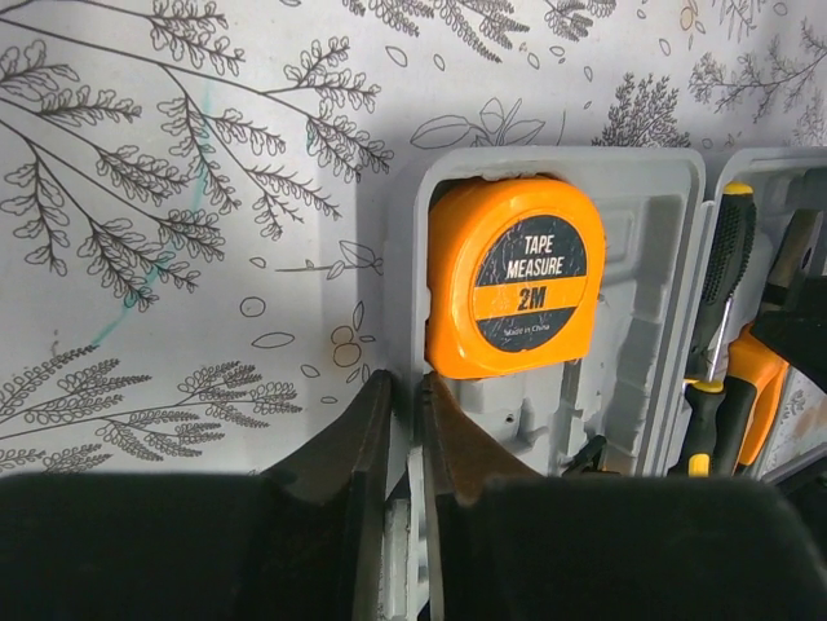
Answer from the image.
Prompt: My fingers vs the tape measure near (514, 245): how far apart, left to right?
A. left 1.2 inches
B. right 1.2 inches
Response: B.

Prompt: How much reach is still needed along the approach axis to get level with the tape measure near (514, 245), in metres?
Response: 0.016 metres

